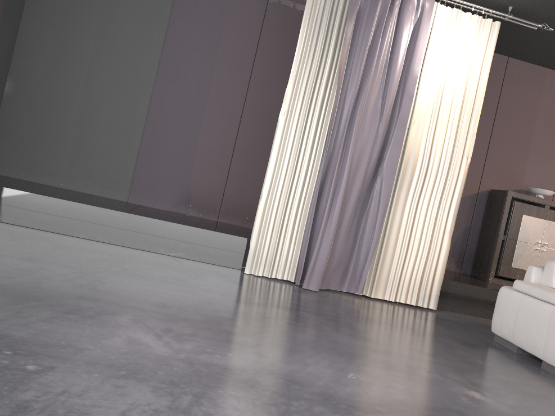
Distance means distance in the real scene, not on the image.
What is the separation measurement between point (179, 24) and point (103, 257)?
9.35 ft

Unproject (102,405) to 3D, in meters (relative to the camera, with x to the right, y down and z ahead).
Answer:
(-0.57, 0.64, 1.66)

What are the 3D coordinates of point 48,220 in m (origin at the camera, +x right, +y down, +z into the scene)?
(-2.00, 0.10, 4.36)

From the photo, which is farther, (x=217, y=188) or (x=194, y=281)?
(x=217, y=188)

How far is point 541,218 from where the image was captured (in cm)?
574

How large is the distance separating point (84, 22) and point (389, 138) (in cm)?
345

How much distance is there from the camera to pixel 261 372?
2245 mm

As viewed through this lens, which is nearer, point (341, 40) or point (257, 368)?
point (257, 368)

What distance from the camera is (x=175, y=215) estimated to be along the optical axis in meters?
5.19

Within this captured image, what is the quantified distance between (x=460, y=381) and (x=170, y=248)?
107 inches

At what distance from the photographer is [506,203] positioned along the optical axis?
5676 mm

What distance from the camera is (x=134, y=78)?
5.36m

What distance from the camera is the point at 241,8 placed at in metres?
5.45

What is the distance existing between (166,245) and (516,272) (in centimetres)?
396

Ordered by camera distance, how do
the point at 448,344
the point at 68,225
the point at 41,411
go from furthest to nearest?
1. the point at 68,225
2. the point at 448,344
3. the point at 41,411

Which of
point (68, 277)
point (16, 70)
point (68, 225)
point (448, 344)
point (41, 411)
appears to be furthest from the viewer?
point (16, 70)

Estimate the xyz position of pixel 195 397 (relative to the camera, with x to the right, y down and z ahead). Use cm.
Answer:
(-30, 69, 186)

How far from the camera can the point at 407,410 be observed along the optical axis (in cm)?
220

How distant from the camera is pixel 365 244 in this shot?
4.53 m

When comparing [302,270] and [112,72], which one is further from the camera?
[112,72]

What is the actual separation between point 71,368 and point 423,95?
3863mm

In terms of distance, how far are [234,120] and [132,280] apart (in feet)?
8.80

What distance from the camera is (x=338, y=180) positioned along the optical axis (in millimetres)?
4413
